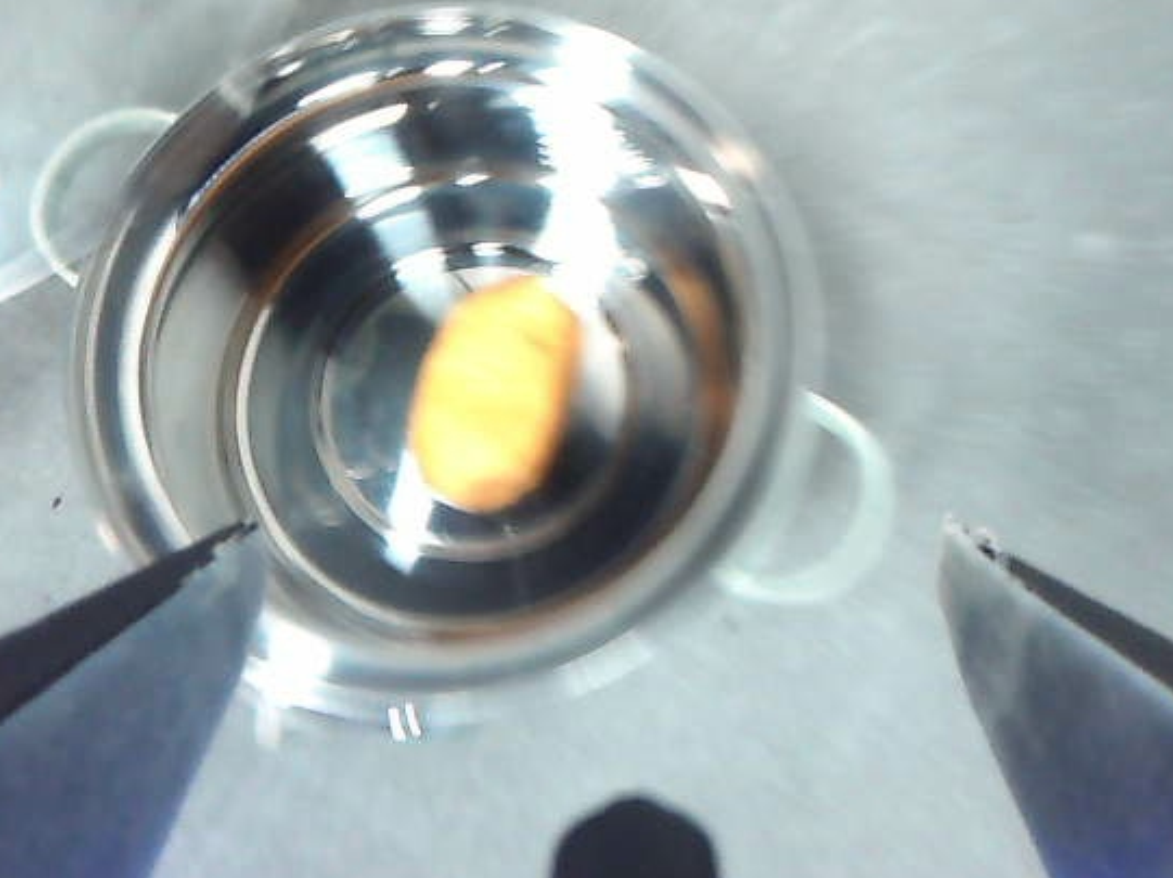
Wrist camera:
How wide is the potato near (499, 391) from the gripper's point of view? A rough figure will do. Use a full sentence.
In reality, the potato near (499, 391) is 6 cm wide.
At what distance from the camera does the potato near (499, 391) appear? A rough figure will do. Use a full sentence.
From the lens, the potato near (499, 391) is about 34 cm away.
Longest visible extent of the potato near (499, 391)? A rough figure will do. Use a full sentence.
The overall length of the potato near (499, 391) works out to 9 cm.
